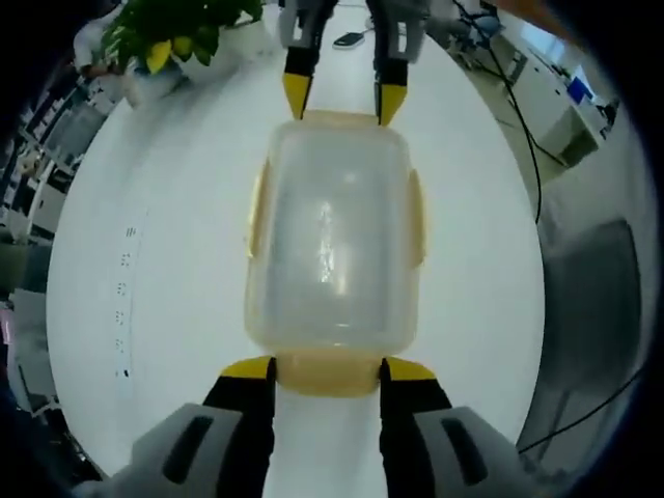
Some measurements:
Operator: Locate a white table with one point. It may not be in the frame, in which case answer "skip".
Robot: 156,259
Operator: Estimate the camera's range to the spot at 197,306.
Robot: around 0.200 metres
